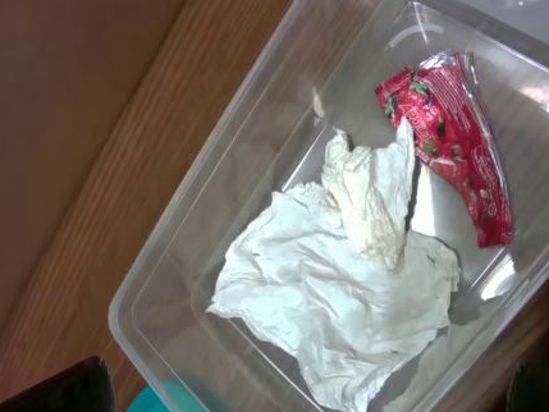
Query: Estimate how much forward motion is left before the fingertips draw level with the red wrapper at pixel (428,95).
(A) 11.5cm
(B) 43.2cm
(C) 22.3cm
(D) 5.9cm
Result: C
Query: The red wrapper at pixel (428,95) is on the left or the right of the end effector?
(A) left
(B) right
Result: B
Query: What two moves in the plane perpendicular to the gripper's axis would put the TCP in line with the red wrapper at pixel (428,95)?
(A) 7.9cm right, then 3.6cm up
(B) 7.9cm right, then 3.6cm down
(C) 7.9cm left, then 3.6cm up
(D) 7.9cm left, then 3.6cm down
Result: A
